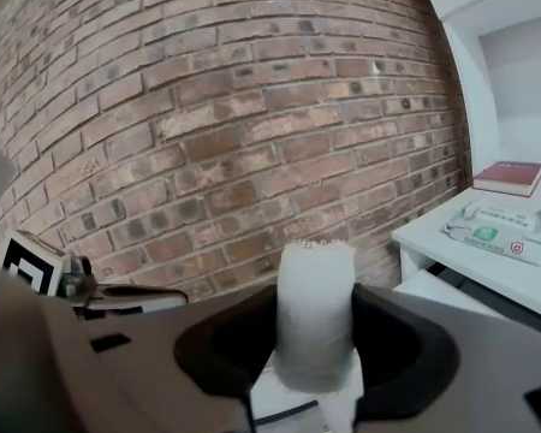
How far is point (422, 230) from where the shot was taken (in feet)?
0.931

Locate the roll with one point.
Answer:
[314, 307]

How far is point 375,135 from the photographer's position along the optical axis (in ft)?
1.271

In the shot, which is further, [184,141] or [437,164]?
[437,164]

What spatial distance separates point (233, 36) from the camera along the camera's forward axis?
29.4 centimetres

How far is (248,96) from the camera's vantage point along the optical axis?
337 mm

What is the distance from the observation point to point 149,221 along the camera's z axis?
0.384 meters

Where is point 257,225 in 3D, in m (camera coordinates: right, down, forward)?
(-0.028, 0.020, 0.414)

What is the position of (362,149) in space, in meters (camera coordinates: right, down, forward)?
(0.226, -0.167, 0.394)

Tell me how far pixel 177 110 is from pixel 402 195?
61.5 centimetres

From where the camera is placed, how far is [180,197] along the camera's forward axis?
1.243 feet

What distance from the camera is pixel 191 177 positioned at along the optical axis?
37.1 cm

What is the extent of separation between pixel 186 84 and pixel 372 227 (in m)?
0.571

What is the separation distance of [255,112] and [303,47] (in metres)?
0.199

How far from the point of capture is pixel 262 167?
1.251 feet

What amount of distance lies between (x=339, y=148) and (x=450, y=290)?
40.6cm

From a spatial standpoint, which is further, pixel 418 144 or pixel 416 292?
pixel 418 144
